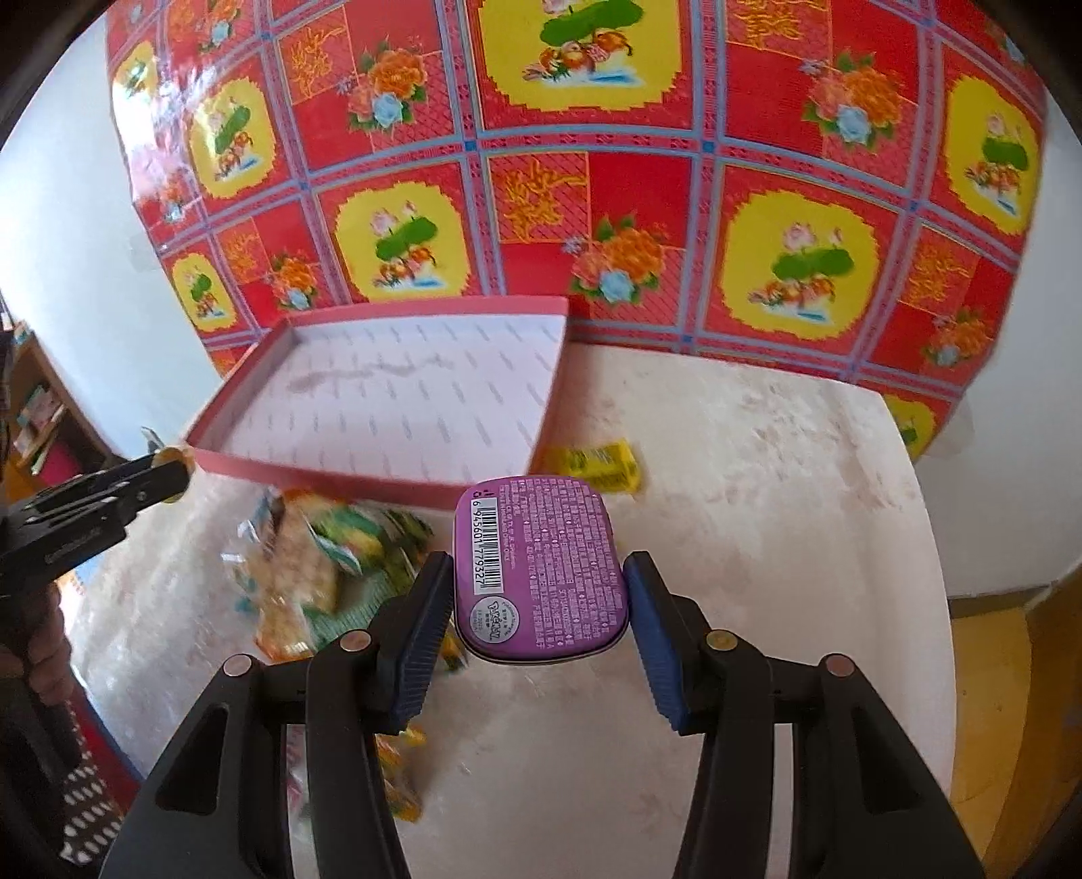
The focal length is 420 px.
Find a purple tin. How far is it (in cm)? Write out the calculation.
Location: (538, 568)
Edges: (454, 574), (620, 566)
Span in the image = sqrt((620 - 454)**2 + (574 - 566)**2) = 166 px
Actual span ~ 4.5 cm
Distance from the camera = focal length * actual span / span in the image = 420 * 4.5 / 166 = 11.4 cm
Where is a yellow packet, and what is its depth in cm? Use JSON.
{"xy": [596, 464], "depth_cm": 21.2}
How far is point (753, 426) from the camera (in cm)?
23.9
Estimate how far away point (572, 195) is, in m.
0.229
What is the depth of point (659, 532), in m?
0.201
